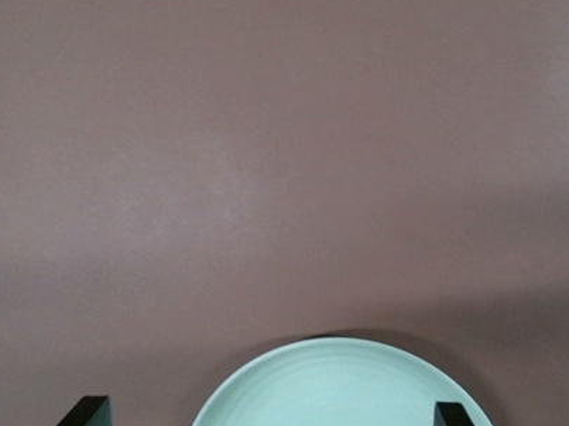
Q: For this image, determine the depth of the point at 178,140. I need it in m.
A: Roughly 0.356 m.
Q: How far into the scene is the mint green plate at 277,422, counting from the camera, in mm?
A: Depth: 344 mm.
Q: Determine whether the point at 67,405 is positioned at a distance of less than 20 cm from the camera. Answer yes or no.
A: no
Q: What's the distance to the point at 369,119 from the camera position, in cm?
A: Approximately 33.7 cm.
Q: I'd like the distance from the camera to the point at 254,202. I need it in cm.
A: Somewhere near 34.8 cm.
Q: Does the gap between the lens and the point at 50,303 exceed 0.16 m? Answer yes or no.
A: yes
